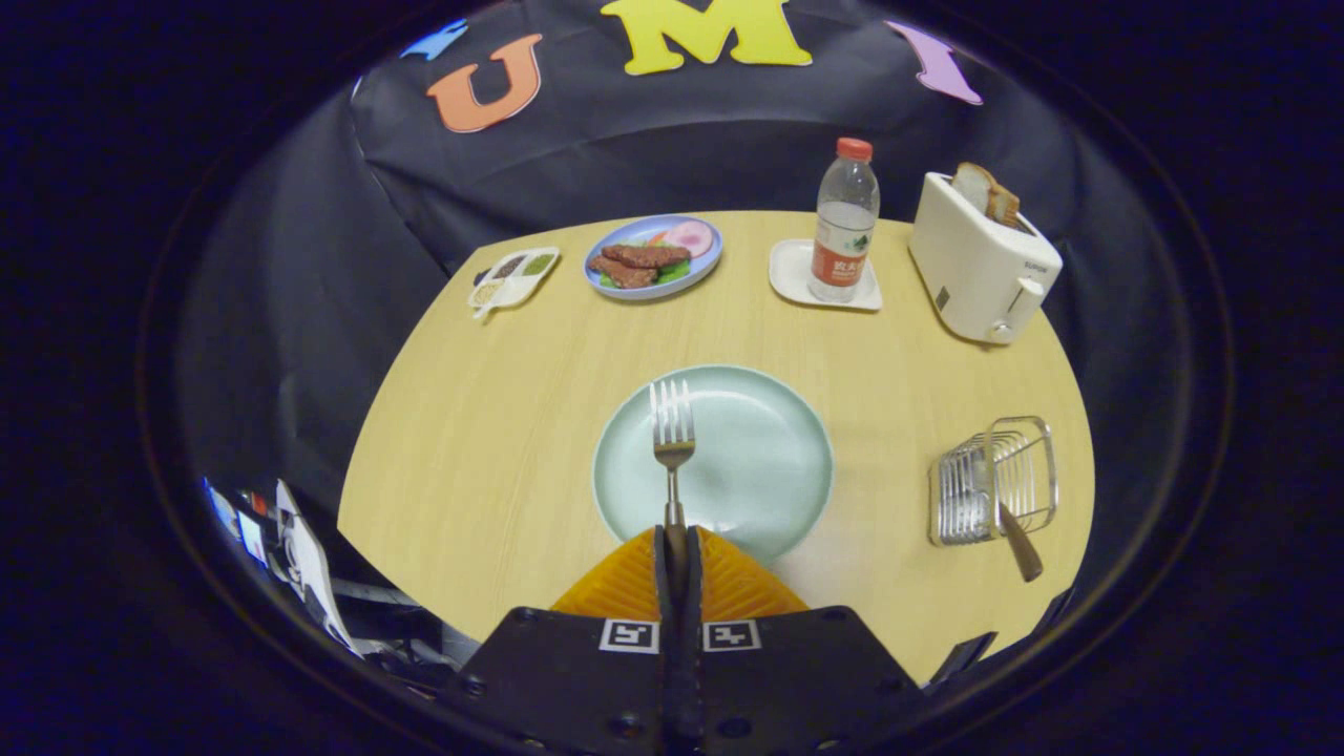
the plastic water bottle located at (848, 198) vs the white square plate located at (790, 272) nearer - the plastic water bottle
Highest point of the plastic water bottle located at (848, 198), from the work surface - 0.22 m
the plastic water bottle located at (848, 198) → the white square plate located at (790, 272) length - 0.18 m
